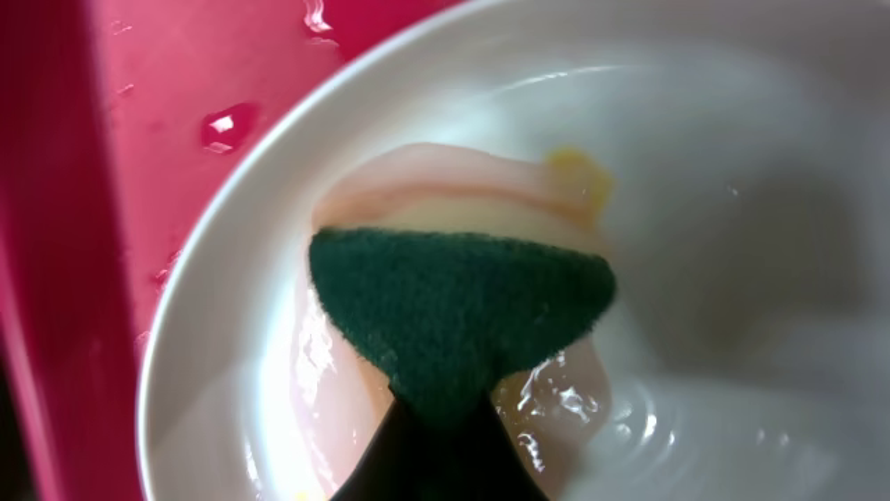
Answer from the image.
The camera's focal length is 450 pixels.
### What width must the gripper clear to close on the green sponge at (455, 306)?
Approx. 3.2 cm.

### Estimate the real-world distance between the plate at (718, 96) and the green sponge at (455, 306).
Approx. 5.8 cm.

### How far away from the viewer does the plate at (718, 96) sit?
Approx. 7.7 cm.

